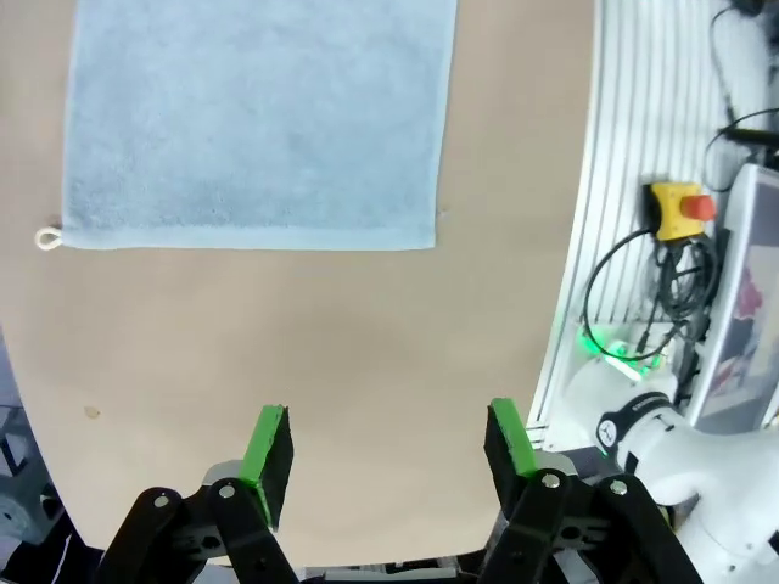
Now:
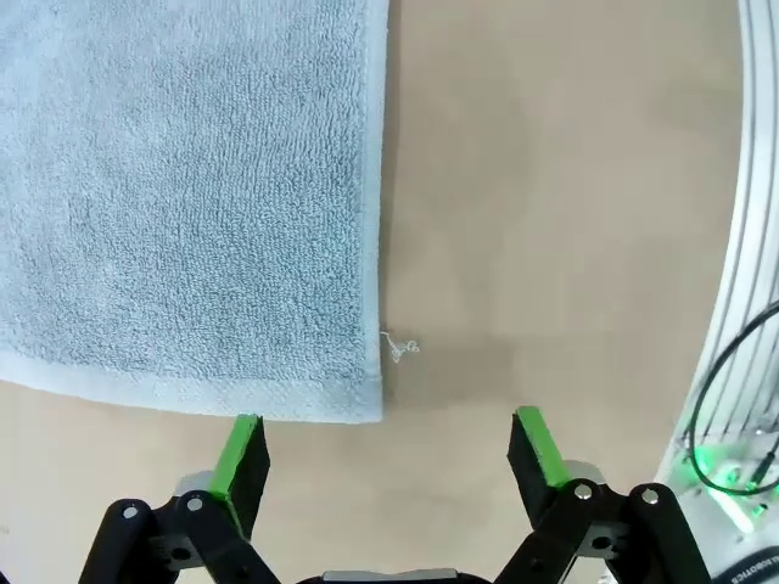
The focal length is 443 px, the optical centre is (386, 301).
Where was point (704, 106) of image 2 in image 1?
[569, 117]
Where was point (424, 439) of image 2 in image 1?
[451, 260]
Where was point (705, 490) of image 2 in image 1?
[603, 358]
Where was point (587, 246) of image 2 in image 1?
[518, 173]
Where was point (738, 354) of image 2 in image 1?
[612, 263]
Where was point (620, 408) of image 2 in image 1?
[536, 249]
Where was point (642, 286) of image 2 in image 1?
[541, 191]
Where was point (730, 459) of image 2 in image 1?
[618, 339]
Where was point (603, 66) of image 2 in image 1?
[526, 102]
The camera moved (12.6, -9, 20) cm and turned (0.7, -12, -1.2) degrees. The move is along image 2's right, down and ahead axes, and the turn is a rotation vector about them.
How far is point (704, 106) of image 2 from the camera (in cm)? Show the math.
Match in image 1: (569, 117)
Lens distortion: too large to triangulate
Depth by eye: about 12.8 cm
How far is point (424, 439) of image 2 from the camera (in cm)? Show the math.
Match in image 1: (451, 260)
Lens distortion: small
Without the rotation = (451, 260) rotated by (-0.7, 12, 1.2) degrees = (551, 266)
Shift in y = 266 - 439 = -173 px
Pixels from centre = 266 - 301 = -35 px
Depth = (focal length * move down - pixels from centre * move ahead) / shift = (443 * (-9) - (-35) * 20) / (-173) = (-3987 - (-700)) / (-173) = -3287 / (-173) = 19.0 cm
